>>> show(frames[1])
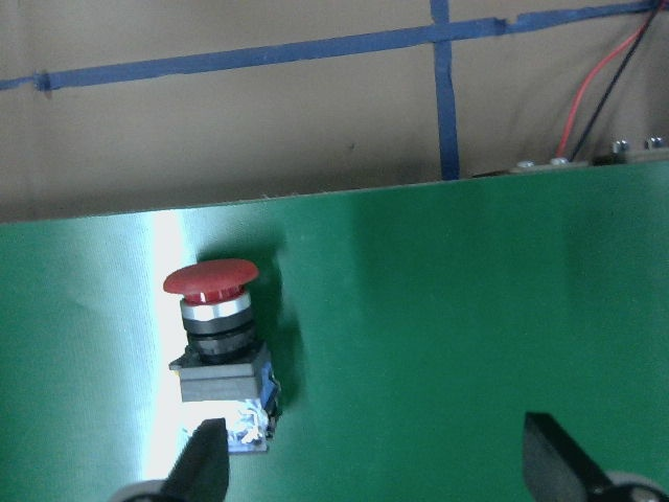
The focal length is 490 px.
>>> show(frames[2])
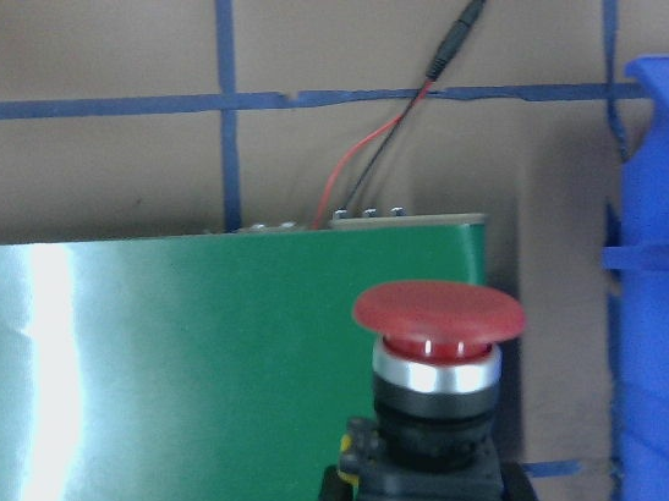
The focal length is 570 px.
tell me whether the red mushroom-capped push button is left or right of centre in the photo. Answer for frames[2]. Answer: Right.
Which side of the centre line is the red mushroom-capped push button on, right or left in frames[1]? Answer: Left.
